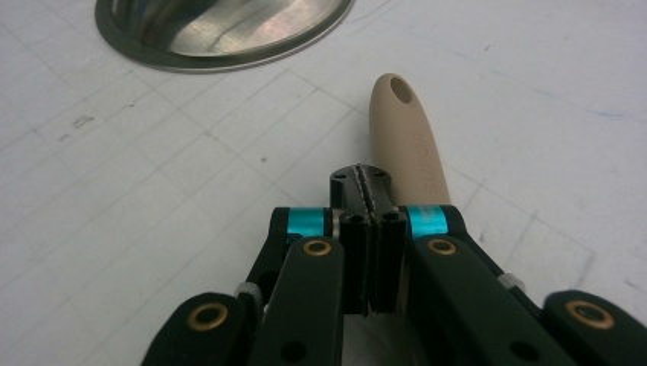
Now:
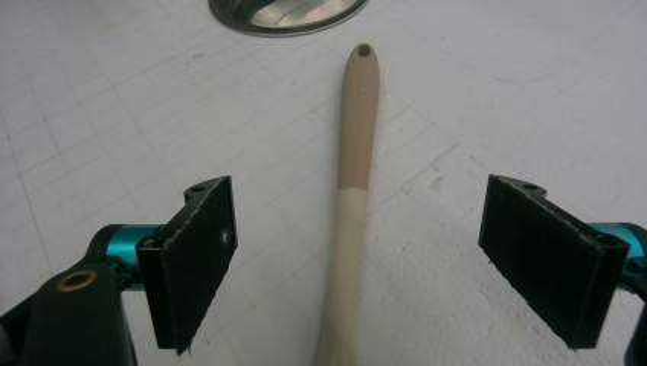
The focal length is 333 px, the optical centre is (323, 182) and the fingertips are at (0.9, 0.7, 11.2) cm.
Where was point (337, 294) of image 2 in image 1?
out of view
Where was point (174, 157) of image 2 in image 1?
out of view
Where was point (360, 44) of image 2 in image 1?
[388, 79]
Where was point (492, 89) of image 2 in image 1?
[601, 133]
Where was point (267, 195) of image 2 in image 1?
out of view
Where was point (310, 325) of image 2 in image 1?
out of view
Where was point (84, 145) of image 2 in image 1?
out of view
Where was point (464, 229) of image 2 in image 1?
out of view
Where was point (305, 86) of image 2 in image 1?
[287, 160]
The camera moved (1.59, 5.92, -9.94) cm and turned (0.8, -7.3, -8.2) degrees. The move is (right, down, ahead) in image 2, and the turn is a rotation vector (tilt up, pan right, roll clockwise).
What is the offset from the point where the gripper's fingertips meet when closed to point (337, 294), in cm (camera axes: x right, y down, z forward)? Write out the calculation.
In image 1: out of view, so can't triangulate
Depth ≈ 14.7 cm
Right of the camera = (x - centre x) * depth / focal length = (337 - 323) * 14.7 / 333 = 0.6 cm
Down from the camera = (y - centre y) * depth / focal length = (294 - 182) * 14.7 / 333 = 4.9 cm
From the fingertips = (right, down, depth) - fingertips = (0.6, 4.9, 14.7) - (0.9, 0.7, 11.2) = (-0.3, 4.2, 3.5) cm
Between the fingers? no
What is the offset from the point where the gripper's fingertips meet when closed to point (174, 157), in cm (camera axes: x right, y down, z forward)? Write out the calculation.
In image 1: out of view, so can't triangulate
Depth ≈ 19.8 cm
Right of the camera = (x - centre x) * depth / focal length = (174 - 323) * 19.8 / 333 = -8.9 cm
Down from the camera = (y - centre y) * depth / focal length = (157 - 182) * 19.8 / 333 = -1.5 cm
From the fingertips = (right, down, depth) - fingertips = (-8.9, -1.5, 19.8) - (0.9, 0.7, 11.2) = (-9.8, -2.2, 8.6) cm
Between the fingers? no
